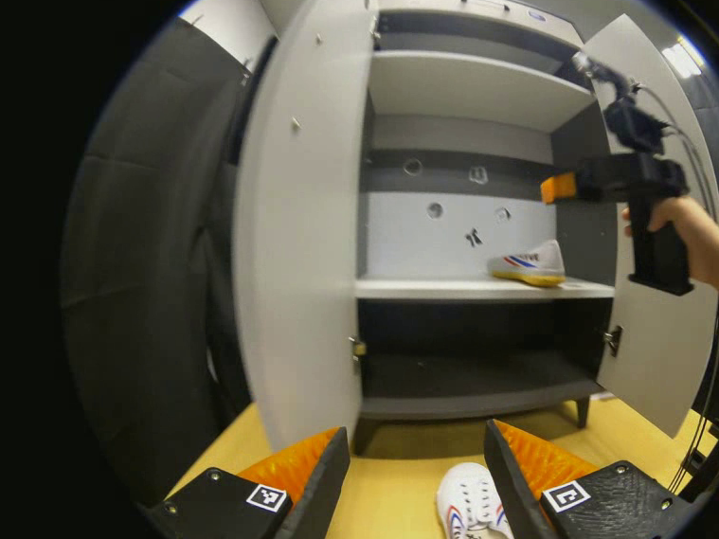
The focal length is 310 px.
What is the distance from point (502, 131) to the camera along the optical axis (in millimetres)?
607

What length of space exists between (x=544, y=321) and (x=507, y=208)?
322mm

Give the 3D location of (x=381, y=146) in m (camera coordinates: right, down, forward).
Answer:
(0.038, -0.314, 0.627)

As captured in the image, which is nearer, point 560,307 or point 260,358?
point 260,358

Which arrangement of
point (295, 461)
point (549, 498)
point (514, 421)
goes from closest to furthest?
point (549, 498) < point (295, 461) < point (514, 421)

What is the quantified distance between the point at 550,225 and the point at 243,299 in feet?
2.325

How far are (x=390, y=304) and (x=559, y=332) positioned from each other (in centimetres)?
39.0

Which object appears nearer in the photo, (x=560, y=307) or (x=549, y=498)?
(x=549, y=498)

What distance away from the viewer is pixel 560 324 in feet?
1.800

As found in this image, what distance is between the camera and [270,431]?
18.3 centimetres

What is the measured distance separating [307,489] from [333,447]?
1.46 inches

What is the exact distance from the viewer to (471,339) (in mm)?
627

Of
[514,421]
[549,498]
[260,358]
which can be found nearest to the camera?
[549,498]

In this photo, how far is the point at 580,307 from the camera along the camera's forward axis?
18.78 inches

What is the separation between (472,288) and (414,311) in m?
0.251

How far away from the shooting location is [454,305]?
62.3cm

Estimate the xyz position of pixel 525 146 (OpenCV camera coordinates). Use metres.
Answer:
(0.391, -0.357, 0.607)

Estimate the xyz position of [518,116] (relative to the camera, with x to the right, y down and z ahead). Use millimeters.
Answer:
(349, -421, 551)

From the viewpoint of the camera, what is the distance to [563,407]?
466 mm

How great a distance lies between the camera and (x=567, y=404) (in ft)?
1.547

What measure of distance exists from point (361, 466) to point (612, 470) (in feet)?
1.498

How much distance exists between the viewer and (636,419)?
13.17 inches

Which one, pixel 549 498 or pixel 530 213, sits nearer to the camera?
pixel 549 498
